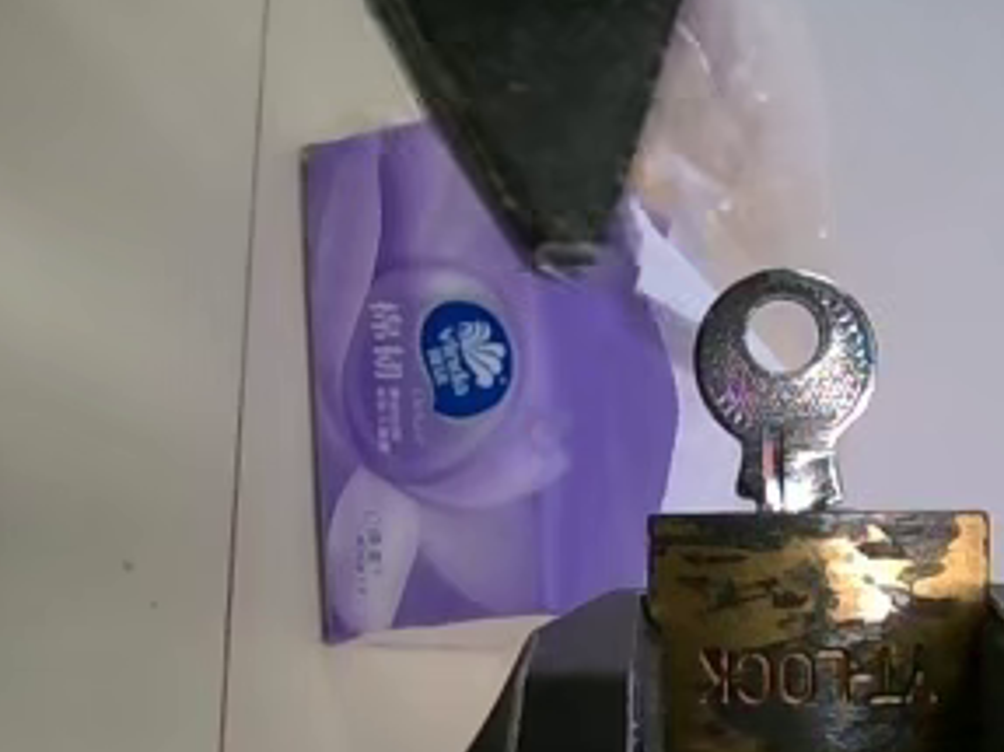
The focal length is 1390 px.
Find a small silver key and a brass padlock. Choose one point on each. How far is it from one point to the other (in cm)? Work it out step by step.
Small silver key: at (788, 379), depth ~ 10.0 cm
Brass padlock: at (823, 669), depth ~ 9.5 cm
Gap across the image ~ 2.1 cm
Depth gap = 10.0 - 9.5 = 0.5 cm
Total distance = sqrt(gap across the image**2 + depth gap**2) = sqrt(2.1**2 + 0.5**2) = 2.2 cm
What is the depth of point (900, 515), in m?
0.10
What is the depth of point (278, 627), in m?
0.32
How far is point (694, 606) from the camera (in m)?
0.10
